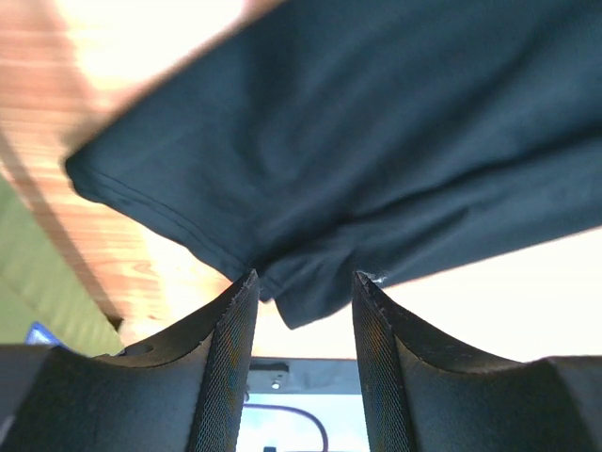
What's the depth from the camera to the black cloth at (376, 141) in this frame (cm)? 18.1
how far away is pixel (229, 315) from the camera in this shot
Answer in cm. 9.6
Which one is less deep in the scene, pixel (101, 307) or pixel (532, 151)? pixel (532, 151)
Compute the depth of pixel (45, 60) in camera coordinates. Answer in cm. 14.7
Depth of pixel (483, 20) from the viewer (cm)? 13.7
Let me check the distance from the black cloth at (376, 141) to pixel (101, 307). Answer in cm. 27.2
